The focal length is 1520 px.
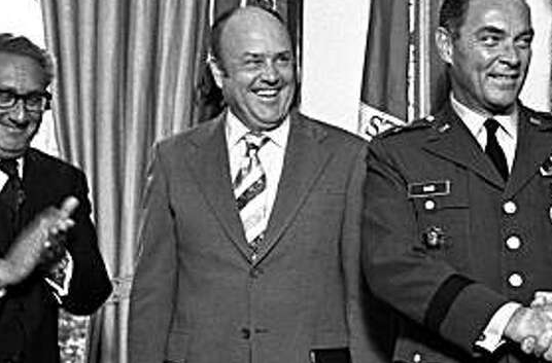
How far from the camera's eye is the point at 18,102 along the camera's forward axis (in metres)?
3.36

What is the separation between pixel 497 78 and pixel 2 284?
3.68ft

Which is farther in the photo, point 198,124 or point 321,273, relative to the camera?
point 198,124

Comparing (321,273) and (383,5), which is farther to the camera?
(383,5)

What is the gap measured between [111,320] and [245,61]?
108cm

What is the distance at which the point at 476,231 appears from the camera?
3.05 metres

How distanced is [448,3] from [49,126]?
1708 millimetres

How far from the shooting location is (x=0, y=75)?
3346 mm

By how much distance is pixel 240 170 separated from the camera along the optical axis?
132 inches

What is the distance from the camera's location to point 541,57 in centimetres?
411

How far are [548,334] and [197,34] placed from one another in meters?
1.69

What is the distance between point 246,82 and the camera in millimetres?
3331

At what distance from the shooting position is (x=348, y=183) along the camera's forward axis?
10.9ft

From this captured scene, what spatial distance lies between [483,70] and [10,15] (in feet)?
6.78

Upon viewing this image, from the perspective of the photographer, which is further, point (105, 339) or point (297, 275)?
point (105, 339)

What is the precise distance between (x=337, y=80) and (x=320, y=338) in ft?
4.08

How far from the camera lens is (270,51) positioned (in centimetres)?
333

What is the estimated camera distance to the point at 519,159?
10.2 ft

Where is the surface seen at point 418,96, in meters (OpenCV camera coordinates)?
(0.37, -0.22, 3.92)

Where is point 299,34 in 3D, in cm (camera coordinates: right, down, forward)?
(6, -39, 400)

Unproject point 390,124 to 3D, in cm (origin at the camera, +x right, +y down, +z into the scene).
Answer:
(30, -15, 390)
